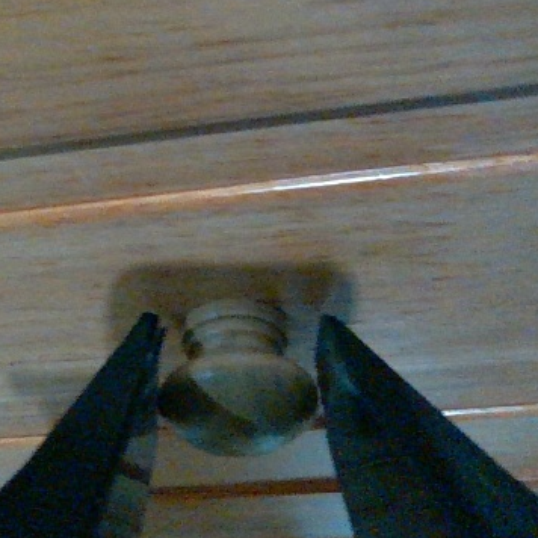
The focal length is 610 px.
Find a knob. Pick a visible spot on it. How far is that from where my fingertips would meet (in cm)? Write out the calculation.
Where the fingertips would meet: pixel (233, 338), depth ≈ 10.2 cm
Knob: pixel (236, 390), depth ≈ 8.8 cm
Forward = object depth - fingertip depth = 8.8 - 10.2 = -1.4 cm
Right of the fingertips ≈ -0.1 cm
Down from the fingertips ≈ 0.5 cm
Total distance = sqrt(forward^2 + right^2 + down^2) = sqrt((-1.4)^2 + (-0.1)^2 + 0.5^2) = 1.5 cm
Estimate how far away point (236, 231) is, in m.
0.090
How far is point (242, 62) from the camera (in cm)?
7.2
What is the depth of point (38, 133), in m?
0.080
